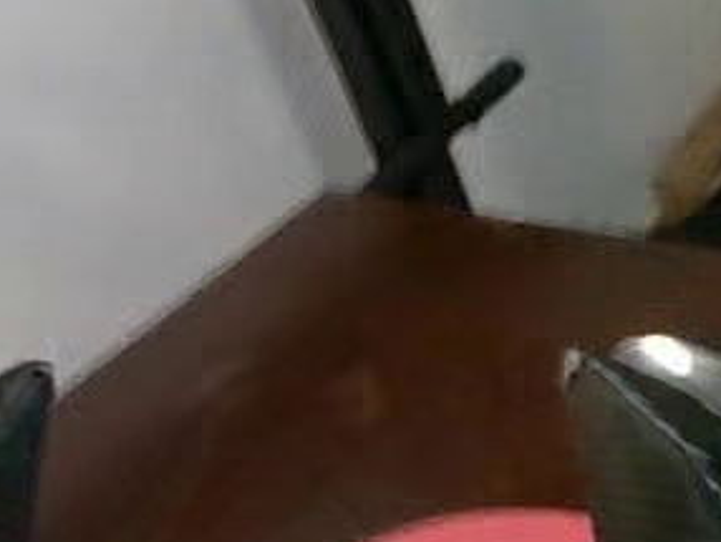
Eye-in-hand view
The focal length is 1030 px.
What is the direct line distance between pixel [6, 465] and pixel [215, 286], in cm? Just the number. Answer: 54.9
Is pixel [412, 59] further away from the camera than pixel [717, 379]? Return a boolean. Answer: True
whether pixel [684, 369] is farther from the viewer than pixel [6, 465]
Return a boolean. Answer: True
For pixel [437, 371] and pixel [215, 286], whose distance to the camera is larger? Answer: pixel [215, 286]
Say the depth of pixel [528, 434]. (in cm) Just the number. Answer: 40.6
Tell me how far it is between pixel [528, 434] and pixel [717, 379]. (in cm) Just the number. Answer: 7.0
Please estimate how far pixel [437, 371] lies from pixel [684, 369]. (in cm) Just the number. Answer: 11.3
